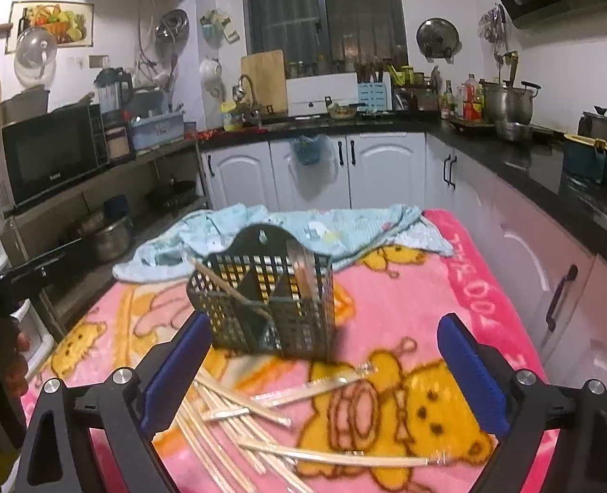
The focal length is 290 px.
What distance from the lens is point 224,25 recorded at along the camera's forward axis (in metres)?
1.609

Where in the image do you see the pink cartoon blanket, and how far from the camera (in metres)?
(421, 304), 0.412 metres

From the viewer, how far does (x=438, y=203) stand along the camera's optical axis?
3.870 ft

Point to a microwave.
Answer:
[50, 154]

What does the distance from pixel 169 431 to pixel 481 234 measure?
2.675 ft

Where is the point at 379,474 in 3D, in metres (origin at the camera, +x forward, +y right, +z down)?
(0.205, 0.067, 0.220)

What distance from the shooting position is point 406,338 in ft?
1.183

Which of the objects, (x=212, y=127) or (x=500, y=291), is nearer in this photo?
(x=500, y=291)

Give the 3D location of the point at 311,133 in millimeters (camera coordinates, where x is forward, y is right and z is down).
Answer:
(1402, 37, -581)

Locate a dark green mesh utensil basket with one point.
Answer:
[264, 304]

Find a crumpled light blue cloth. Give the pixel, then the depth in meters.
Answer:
[319, 231], 0.617 meters

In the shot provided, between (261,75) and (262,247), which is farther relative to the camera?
(261,75)

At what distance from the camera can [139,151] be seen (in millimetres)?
1155

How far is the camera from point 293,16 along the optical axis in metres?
1.677

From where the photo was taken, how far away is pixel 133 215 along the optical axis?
1.463 meters

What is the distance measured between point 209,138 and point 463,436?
66.08 inches

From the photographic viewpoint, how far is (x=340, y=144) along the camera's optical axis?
1401mm

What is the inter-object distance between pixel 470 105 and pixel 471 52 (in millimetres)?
588

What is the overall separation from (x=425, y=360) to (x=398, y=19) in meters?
2.092

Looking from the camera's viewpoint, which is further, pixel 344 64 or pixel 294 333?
pixel 344 64

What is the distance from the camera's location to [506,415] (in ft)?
0.175
